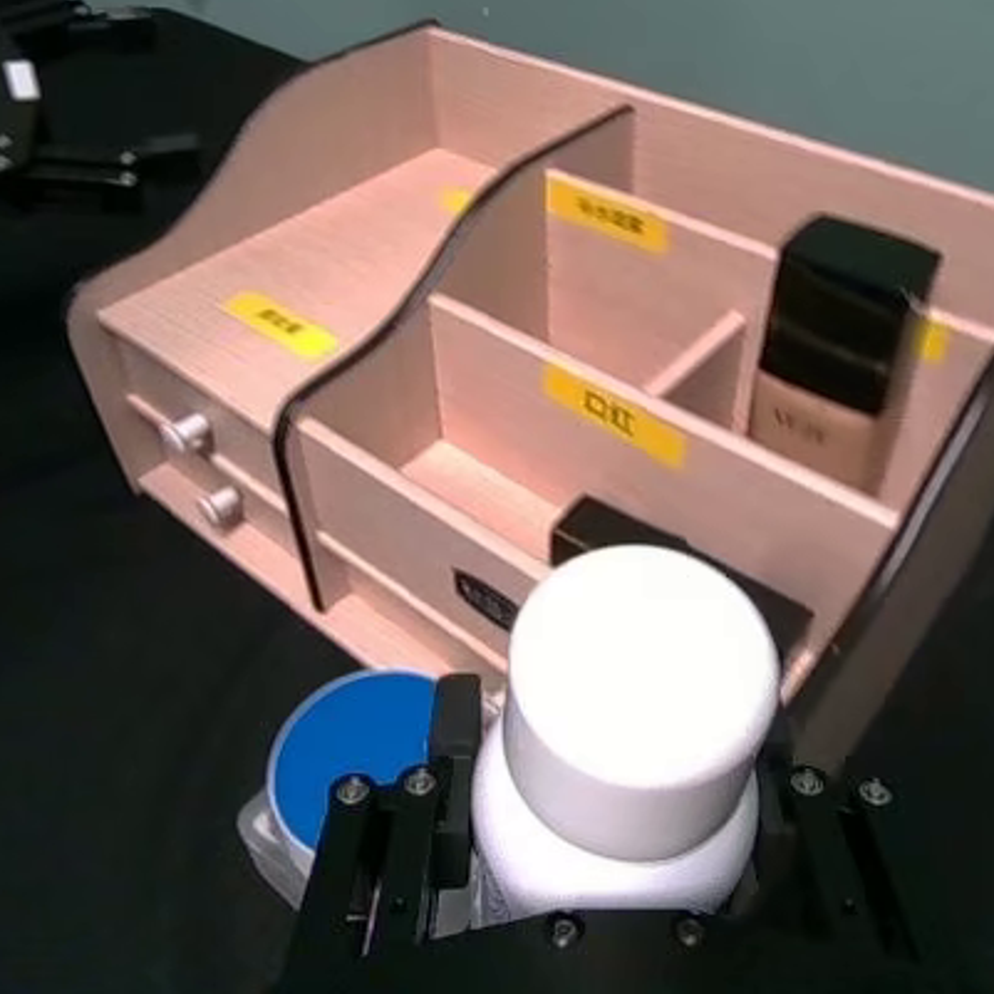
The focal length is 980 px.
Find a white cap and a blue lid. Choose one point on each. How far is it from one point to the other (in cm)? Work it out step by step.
White cap: pixel (643, 660), depth: about 12.1 cm
Blue lid: pixel (360, 722), depth: about 25.0 cm
Gap in the image plane: about 8.0 cm
Depth gap = 25.0 - 12.1 = 12.9 cm
Total distance = sqrt(gap in the image plane^2 + depth gap^2) = sqrt(8.0^2 + 12.9^2) = 15.2 cm
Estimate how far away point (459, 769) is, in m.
0.143
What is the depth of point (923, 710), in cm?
31.3
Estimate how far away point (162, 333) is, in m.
0.333
